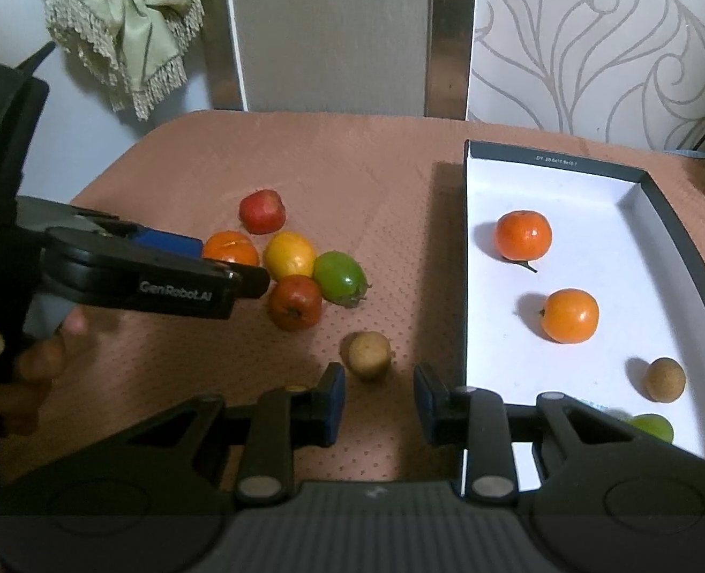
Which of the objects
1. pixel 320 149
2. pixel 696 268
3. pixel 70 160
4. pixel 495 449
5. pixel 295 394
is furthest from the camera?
pixel 70 160

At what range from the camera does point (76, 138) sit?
1.655 feet

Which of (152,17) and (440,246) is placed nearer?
(440,246)

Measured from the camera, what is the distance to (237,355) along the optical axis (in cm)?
22.1

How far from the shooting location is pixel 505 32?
44.3cm

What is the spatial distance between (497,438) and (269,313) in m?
0.174

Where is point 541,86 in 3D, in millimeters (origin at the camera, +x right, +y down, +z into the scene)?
(273, -294, 483)

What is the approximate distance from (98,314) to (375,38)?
45.6 cm

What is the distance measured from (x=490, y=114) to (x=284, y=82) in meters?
0.313

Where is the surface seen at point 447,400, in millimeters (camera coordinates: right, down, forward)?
(25, 31, 101)

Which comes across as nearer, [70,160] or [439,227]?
[439,227]

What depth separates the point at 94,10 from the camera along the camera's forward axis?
0.315m

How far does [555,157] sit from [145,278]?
0.314m

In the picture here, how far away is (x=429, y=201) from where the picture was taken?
1.039 feet

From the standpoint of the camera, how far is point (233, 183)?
0.357 meters

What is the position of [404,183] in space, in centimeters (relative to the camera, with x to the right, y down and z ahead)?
(4.5, -9.1, 34.0)

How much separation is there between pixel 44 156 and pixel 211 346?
0.511 meters

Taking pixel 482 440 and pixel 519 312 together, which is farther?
pixel 519 312

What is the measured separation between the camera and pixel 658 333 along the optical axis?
8.10 inches

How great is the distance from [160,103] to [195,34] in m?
0.202

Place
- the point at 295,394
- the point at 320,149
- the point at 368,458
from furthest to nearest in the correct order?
the point at 320,149, the point at 368,458, the point at 295,394

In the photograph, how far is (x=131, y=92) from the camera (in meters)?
0.452

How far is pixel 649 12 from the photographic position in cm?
33.9
